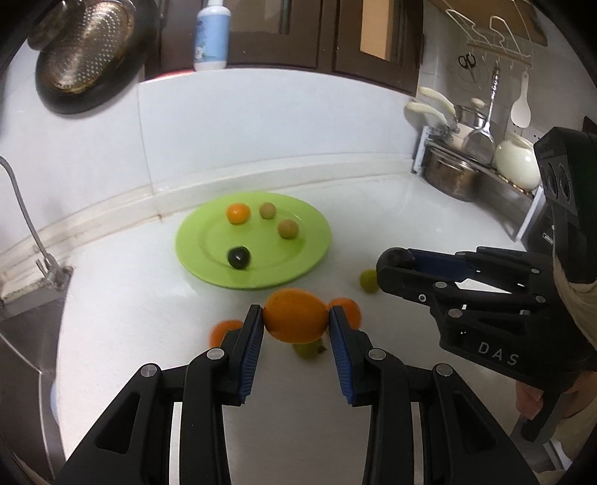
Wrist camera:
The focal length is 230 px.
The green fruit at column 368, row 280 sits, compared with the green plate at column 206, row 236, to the right in the photo.
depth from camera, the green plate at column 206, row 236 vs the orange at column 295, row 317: farther
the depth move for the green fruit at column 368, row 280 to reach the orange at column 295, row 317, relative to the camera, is closer
